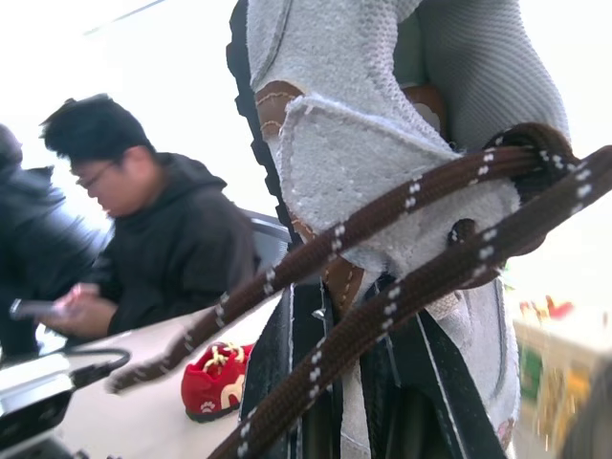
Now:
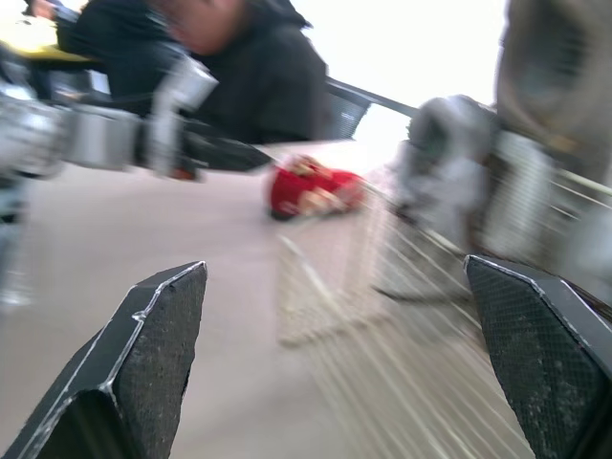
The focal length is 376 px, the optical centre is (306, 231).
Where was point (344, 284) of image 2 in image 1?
out of view
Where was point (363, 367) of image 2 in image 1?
out of view
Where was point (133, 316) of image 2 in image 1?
on the gripper
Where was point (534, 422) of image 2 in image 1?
on the gripper
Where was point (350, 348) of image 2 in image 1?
out of view
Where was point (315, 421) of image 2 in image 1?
out of view
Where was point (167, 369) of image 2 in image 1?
on the gripper
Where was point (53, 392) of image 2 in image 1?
on the gripper
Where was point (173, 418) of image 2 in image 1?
on the gripper
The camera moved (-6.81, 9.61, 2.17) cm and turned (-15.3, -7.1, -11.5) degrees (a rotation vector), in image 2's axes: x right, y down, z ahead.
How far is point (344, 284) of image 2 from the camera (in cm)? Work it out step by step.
Match in image 1: out of view, so can't triangulate
Estimated depth: about 38.8 cm
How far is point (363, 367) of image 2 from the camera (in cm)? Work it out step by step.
Match in image 1: out of view, so can't triangulate
Estimated depth: about 30.6 cm
